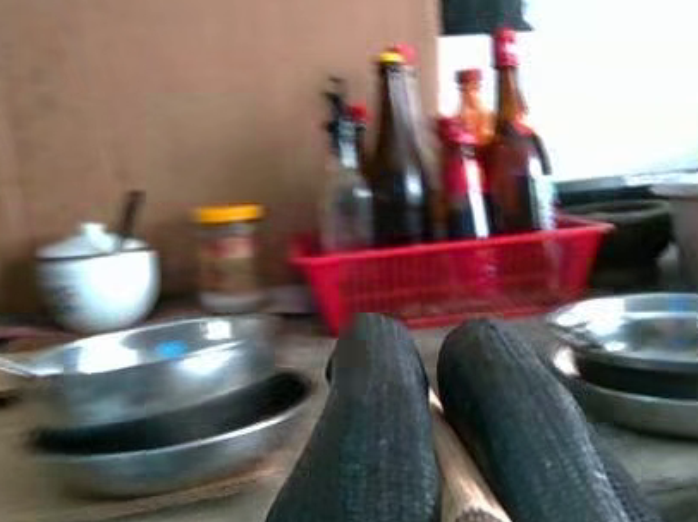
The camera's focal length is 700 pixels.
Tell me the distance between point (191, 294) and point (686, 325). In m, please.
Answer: 0.559 meters
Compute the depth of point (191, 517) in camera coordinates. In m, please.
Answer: 0.331 meters
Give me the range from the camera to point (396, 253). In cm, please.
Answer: 62.2 centimeters
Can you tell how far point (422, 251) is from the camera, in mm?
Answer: 625 millimeters
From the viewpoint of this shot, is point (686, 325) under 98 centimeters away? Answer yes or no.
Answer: yes
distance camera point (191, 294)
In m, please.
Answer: 0.836 meters
